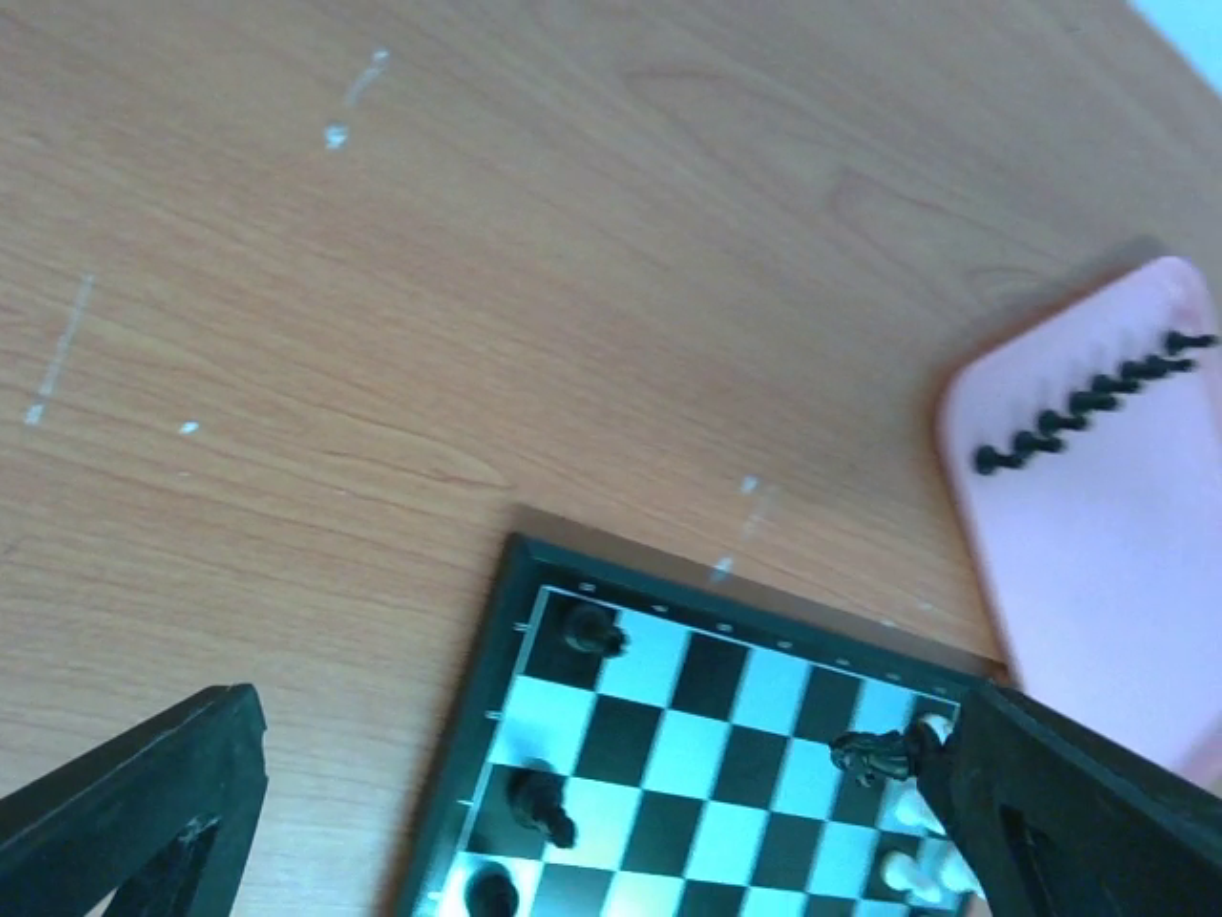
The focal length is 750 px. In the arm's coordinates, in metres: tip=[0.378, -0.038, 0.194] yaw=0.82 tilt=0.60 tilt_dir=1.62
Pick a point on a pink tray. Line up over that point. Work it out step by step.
Pink tray: at (1096, 539)
Going straight down, the gripper lands at: (384, 554)
Error right in the image ≈ 0.389 m
Error up in the image ≈ -0.013 m (measured parallel to the ground, though from here the point appears above the landing spot)
Image right, in the arm's axes = (cos(yaw), sin(yaw)) = (cos(0.82), sin(0.82)) = (0.682, 0.731)
Image up, in the arm's axes = (-sin(yaw), cos(yaw)) = (-0.731, 0.682)
Move = error right × image right + error up × image up = 0.389 × (0.682, 0.731) + (-0.013) × (-0.731, 0.682) = (0.275, 0.275) m
Goal = tip + move = (0.378, -0.038) + (0.275, 0.275) = (0.653, 0.237) m
Length of the move = √(0.275² + 0.275²) = 0.389 m
Lined up before moving (within 0.02 m)? 0.389 ≥ 0.02, so no
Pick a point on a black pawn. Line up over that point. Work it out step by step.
Black pawn: at (592, 631)
Going straight down, the gripper lands at: (384, 554)
Error right in the image ≈ 0.071 m
Error up in the image ≈ -0.029 m
Image right, in the arm's axes = (cos(yaw), sin(yaw)) = (cos(0.82), sin(0.82)) = (0.682, 0.731)
Image up, in the arm's axes = (-sin(yaw), cos(yaw)) = (-0.731, 0.682)
Move = error right × image right + error up × image up = 0.071 × (0.682, 0.731) + (-0.029) × (-0.731, 0.682) = (0.070, 0.032) m
Goal = tip + move = (0.378, -0.038) + (0.070, 0.032) = (0.448, -0.006) m
Length of the move = √(0.070² + 0.032²) = 0.077 m
Lined up before moving (within 0.02 m)? 0.077 ≥ 0.02, so no
